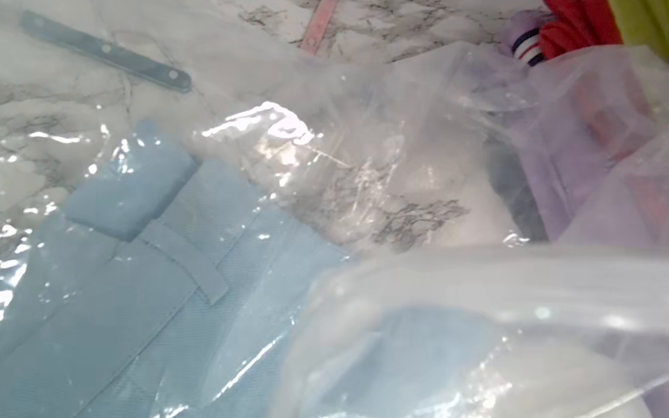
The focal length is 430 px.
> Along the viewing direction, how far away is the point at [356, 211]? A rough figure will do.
261 millimetres.
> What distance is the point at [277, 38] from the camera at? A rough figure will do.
296 millimetres.
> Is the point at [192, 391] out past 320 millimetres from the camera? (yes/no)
No.
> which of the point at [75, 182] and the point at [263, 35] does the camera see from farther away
The point at [263, 35].
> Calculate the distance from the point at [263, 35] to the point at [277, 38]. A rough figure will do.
10 millimetres.
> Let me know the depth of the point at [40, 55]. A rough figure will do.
240 millimetres.
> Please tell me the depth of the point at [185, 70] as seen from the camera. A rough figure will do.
265 millimetres.
